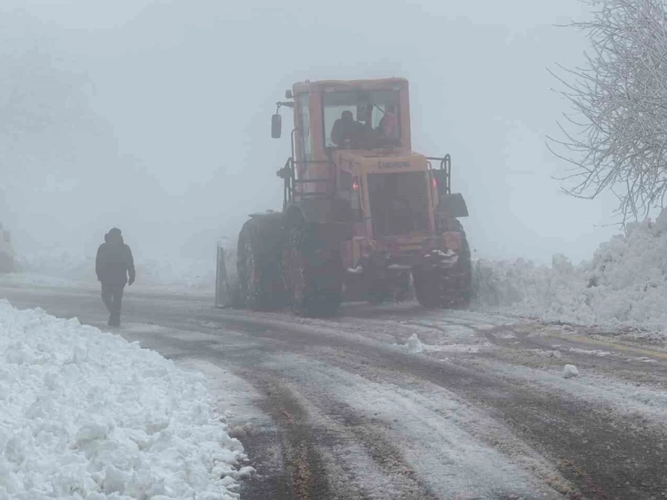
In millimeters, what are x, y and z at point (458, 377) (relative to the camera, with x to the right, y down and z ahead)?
(1119, 1136, 8743)

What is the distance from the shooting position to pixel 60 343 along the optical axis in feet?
34.4

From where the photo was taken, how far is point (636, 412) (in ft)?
22.6

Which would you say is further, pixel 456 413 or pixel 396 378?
pixel 396 378

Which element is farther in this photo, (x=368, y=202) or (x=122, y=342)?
(x=368, y=202)

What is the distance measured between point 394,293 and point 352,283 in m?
1.54

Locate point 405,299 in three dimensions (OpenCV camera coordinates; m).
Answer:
(1.22, 0.84, 16.50)

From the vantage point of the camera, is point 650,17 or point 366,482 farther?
point 650,17

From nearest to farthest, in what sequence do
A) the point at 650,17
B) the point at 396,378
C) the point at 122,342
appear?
the point at 396,378, the point at 122,342, the point at 650,17

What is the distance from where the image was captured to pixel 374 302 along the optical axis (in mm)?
16423

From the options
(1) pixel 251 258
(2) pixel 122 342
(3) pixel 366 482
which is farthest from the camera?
(1) pixel 251 258

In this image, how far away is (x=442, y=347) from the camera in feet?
35.1

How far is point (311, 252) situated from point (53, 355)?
20.2 feet

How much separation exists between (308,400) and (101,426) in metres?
2.53

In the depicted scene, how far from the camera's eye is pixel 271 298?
54.5ft

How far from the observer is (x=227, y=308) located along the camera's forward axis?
17.7m

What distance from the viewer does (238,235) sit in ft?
64.3

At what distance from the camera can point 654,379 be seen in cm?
802

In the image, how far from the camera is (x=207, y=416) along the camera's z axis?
23.6 ft

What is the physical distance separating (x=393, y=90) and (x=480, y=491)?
1095 centimetres

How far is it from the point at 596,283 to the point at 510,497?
9.03 m

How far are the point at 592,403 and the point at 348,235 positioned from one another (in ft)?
26.3

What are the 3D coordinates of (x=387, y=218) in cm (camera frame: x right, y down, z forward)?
(81, -47, 1461)
